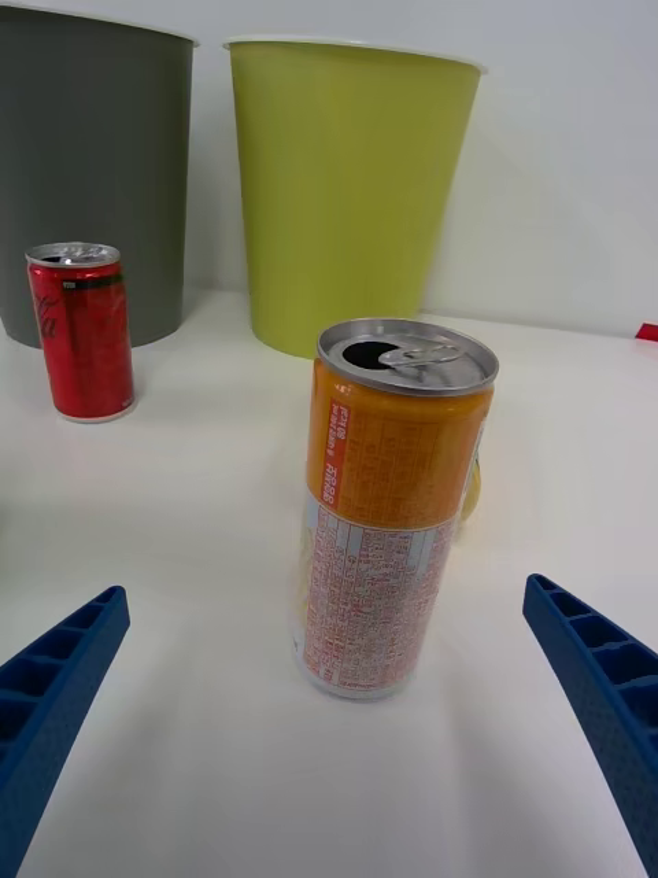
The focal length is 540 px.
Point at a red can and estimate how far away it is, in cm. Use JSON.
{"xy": [82, 331], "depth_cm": 32.2}
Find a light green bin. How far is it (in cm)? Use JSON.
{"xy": [344, 194], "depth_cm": 39.5}
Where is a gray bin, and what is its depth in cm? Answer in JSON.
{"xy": [88, 173], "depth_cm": 37.3}
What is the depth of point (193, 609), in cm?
23.5
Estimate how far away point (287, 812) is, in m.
0.171
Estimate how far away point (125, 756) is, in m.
0.181
